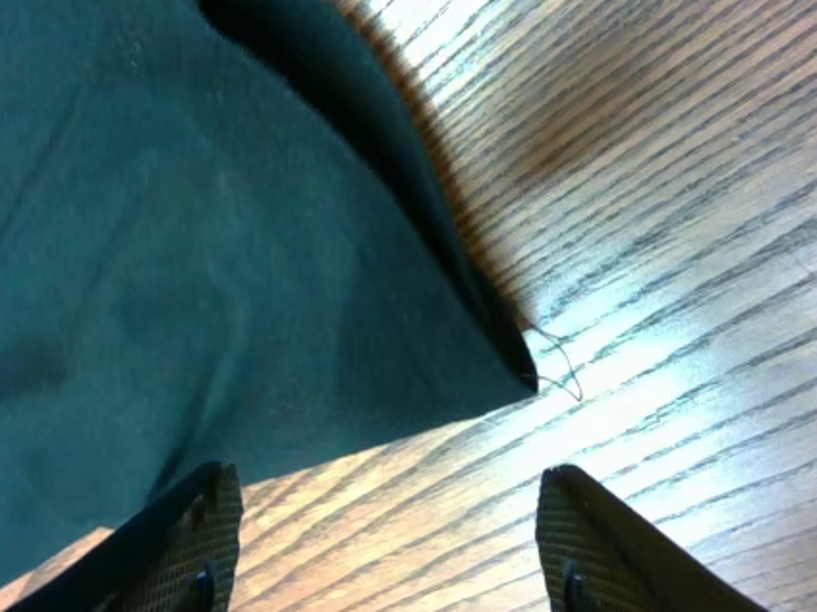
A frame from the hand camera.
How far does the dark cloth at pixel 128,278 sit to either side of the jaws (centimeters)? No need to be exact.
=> left: 7 cm
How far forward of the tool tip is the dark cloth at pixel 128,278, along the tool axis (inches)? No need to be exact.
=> about 3 in
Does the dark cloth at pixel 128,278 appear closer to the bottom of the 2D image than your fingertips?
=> no
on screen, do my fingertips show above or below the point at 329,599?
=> above
